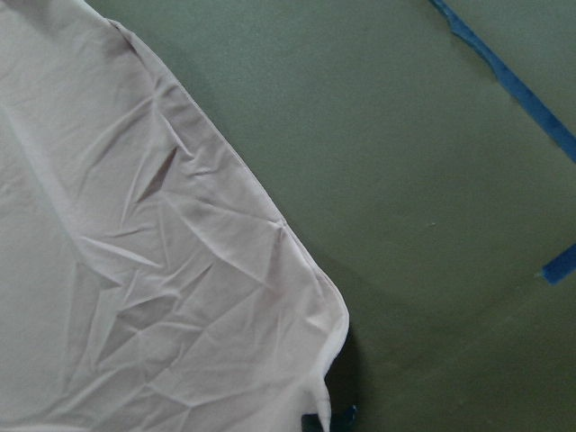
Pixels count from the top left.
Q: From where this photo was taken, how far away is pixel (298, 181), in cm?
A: Somewhere near 24.2 cm.
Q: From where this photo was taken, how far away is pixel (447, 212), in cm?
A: Somewhere near 22.7 cm.
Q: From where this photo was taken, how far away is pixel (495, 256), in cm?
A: Somewhere near 21.9 cm.
